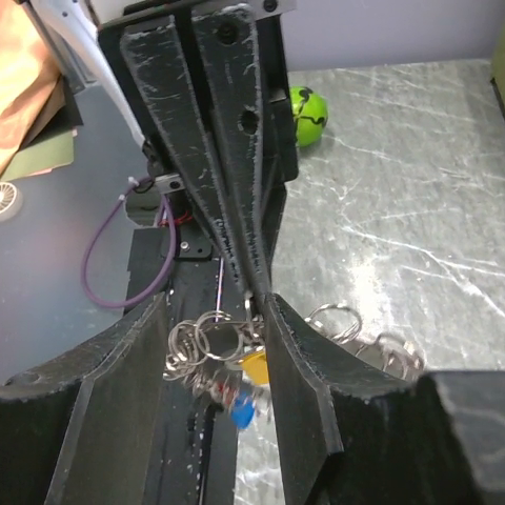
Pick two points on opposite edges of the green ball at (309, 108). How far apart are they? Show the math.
True size ≈ 7.3 cm
Edges: (306, 87), (315, 141)
Size in the image = sqrt((315 - 306)^2 + (141 - 87)^2) = 55 px
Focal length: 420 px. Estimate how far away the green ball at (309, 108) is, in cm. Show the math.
Distance from the camera = focal length * true size / size in the image = 420 * 7.3 / 55 = 55.7 cm
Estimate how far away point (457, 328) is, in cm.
45.8
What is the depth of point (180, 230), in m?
0.57
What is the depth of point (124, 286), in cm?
54.4
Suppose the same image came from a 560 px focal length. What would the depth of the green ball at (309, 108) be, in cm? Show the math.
Distance from the camera = focal length * true size / size in the image = 560 * 7.3 / 55 = 74.3 cm
